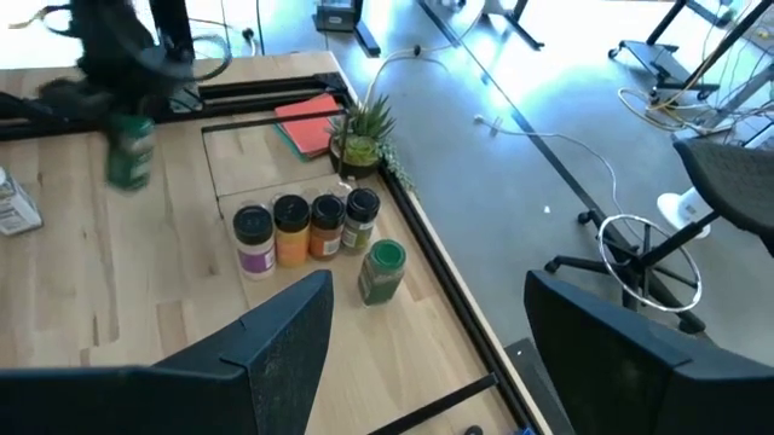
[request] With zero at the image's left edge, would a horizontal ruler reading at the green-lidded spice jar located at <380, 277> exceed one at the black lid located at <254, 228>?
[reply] yes
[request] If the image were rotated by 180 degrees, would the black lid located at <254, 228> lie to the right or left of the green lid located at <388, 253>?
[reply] right
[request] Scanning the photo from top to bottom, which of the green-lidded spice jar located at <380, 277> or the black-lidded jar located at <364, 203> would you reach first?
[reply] the black-lidded jar
